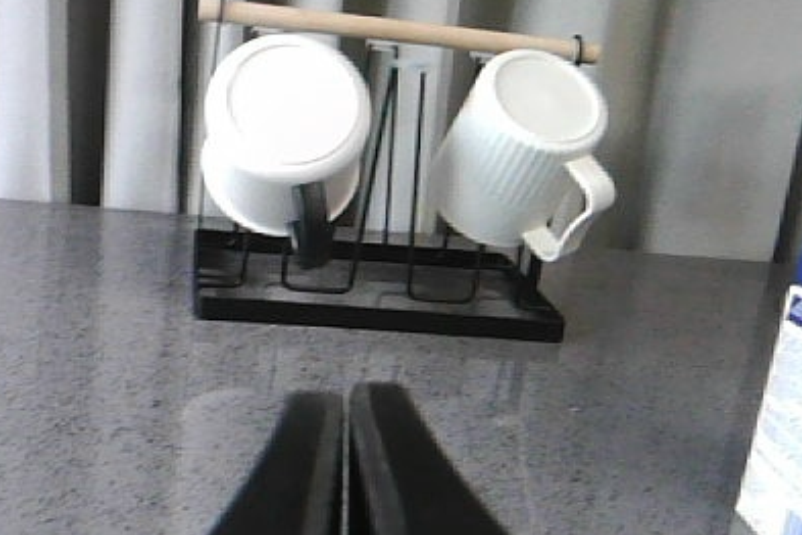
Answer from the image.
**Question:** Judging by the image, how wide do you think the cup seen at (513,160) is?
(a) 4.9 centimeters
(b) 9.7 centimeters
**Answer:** b

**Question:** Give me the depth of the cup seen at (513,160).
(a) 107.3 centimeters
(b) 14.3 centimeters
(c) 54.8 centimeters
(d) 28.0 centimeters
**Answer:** c

